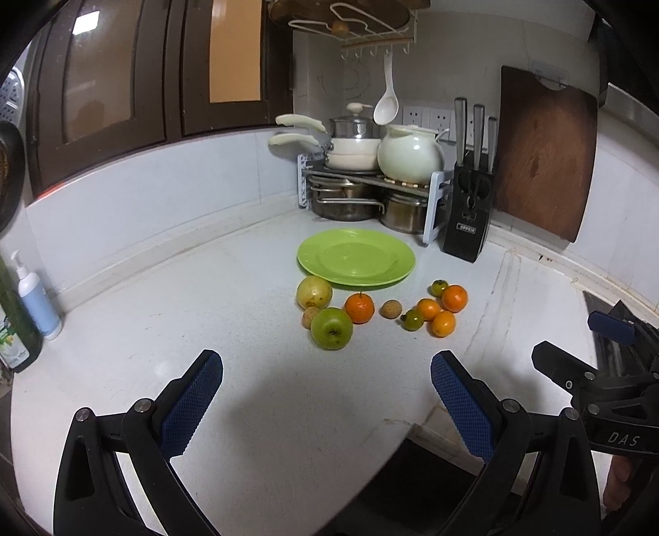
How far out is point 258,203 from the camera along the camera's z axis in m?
0.65

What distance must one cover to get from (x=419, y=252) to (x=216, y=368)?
1.630 ft

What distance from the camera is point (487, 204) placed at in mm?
412

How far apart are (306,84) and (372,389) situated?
779 mm

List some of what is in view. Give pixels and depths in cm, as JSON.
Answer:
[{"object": "empty green plate", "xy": [356, 258], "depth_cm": 48.3}, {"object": "white counter", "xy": [173, 330], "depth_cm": 32.1}]

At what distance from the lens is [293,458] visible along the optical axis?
188 mm

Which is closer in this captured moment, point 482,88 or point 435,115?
point 482,88

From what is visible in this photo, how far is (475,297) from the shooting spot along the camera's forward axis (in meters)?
0.38

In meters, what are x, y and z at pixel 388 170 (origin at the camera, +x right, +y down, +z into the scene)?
(0.136, -0.241, 0.510)

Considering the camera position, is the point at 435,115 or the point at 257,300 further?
the point at 435,115

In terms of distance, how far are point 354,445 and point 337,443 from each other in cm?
1.6

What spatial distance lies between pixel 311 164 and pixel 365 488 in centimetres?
73.4

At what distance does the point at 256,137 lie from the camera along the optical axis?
560 mm

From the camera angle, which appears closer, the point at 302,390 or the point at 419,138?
the point at 302,390

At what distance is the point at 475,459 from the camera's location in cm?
16.9

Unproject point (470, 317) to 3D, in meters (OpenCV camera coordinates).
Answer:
(0.222, 0.058, 0.341)

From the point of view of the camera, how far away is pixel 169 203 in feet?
1.54

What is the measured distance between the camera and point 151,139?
414 millimetres
